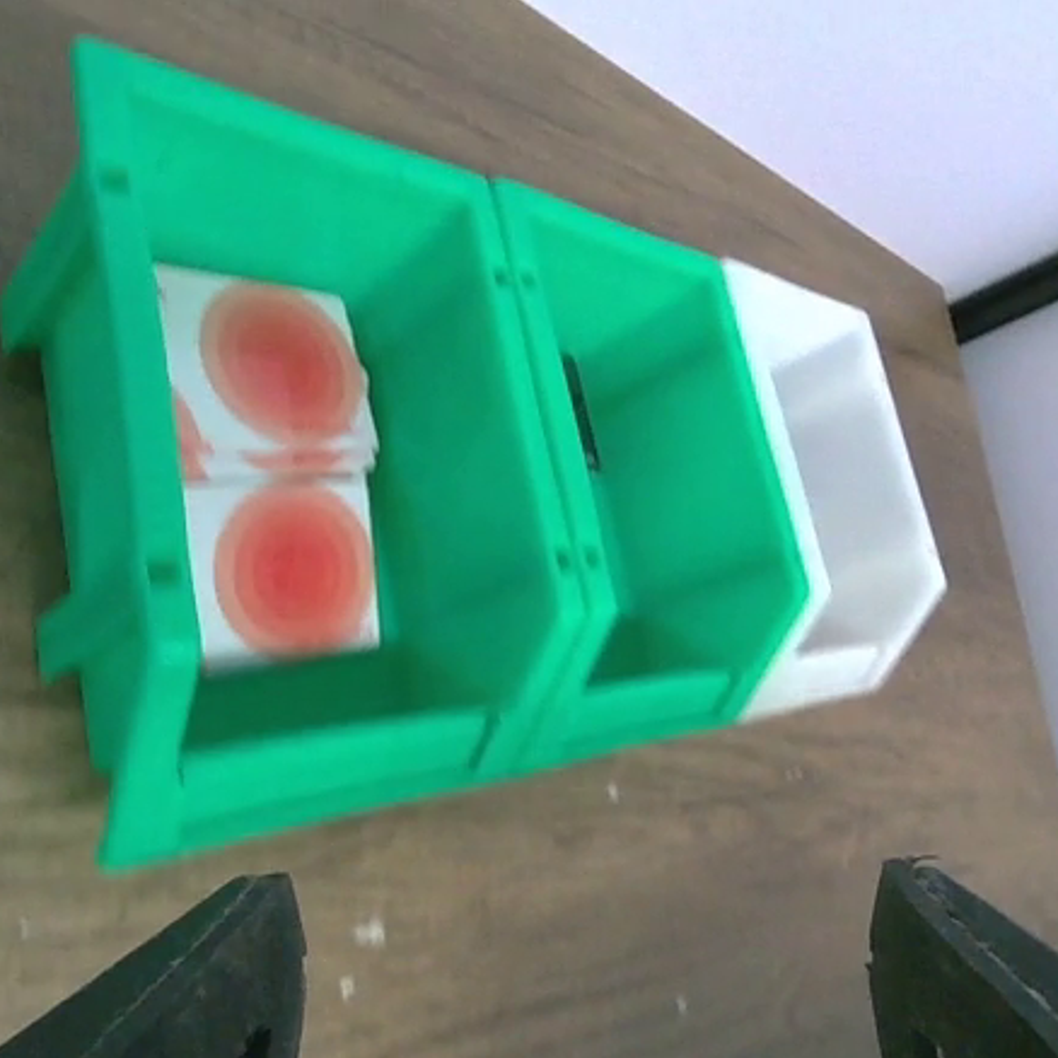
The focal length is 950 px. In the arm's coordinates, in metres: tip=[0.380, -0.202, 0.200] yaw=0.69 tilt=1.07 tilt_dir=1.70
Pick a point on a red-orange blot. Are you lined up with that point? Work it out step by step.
Red-orange blot: pixel (291, 561)
Spot straight below the gripper: (35, 963)
Offset right in the picture ≈ 0.044 m
Offset up in the picture ≈ 0.111 m
Picture right, in the arm's axes = (cos(yaw), sin(yaw)) = (cos(0.69), sin(0.69)) = (0.771, 0.637)
Picture up, in the arm's axes = (-sin(yaw), cos(yaw)) = (-0.637, 0.771)
Move = offset right × picture right + offset up × picture up = 0.044 × (0.771, 0.637) + 0.111 × (-0.637, 0.771) = (-0.037, 0.114) m
Target = tip + move = (0.380, -0.202) + (-0.037, 0.114) = (0.343, -0.088) m
Length of the move = √((-0.037)² + 0.114²) = 0.120 m
Lined up (within 0.02 m)? 0.120 ≥ 0.02, so no
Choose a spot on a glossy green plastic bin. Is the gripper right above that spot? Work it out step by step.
Glossy green plastic bin: pixel (204, 177)
Spot straight below the gripper: (35, 963)
Offset right in the picture ≈ -0.014 m (measured parallel to the ground, though from here the point appears right of the landing spot)
Offset up in the picture ≈ 0.190 m
Picture right, in the arm's axes = (cos(yaw), sin(yaw)) = (cos(0.69), sin(0.69)) = (0.771, 0.637)
Picture up, in the arm's axes = (-sin(yaw), cos(yaw)) = (-0.637, 0.771)
Move = offset right × picture right + offset up × picture up = -0.014 × (0.771, 0.637) + 0.190 × (-0.637, 0.771) = (-0.132, 0.138) m
Target = tip + move = (0.380, -0.202) + (-0.132, 0.138) = (0.248, -0.064) m
Length of the move = √((-0.132)² + 0.138²) = 0.191 m
Lined up (within 0.02 m)? 0.191 ≥ 0.02, so no
